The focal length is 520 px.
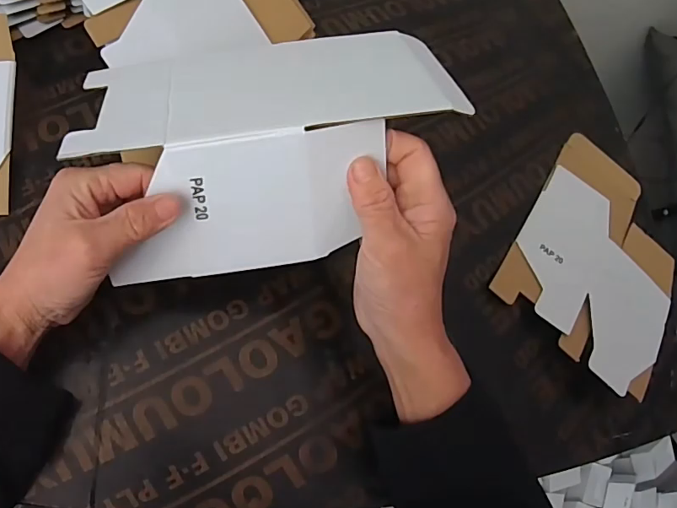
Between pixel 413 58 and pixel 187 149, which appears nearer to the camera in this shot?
pixel 187 149

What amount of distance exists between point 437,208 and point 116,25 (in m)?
0.296

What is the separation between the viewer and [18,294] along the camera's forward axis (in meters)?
0.243

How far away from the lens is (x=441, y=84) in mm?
320

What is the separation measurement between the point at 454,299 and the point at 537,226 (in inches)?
5.16

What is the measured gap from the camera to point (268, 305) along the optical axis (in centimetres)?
38.3

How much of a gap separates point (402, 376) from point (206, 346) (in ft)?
0.453

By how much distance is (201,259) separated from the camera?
0.316 meters

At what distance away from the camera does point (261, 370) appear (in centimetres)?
36.3

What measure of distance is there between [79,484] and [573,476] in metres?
1.266

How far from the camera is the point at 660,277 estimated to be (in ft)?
1.633

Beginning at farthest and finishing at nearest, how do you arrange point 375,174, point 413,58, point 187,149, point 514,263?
point 514,263
point 413,58
point 375,174
point 187,149

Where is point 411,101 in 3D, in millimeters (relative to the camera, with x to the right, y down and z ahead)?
(47, -91, 305)

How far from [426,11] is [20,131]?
0.473 metres

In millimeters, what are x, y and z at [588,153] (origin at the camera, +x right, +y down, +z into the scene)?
(300, -108, 556)

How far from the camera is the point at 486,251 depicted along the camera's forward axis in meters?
0.466

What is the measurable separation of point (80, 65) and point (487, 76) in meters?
0.441

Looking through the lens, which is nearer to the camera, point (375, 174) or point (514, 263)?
point (375, 174)

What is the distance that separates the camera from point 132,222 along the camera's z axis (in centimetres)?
26.2

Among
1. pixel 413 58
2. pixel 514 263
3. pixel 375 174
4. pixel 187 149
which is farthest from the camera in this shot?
pixel 514 263

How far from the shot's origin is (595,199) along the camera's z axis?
52.2 centimetres

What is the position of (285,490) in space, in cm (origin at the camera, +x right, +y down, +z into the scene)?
(-3.0, 16.6, 33.7)
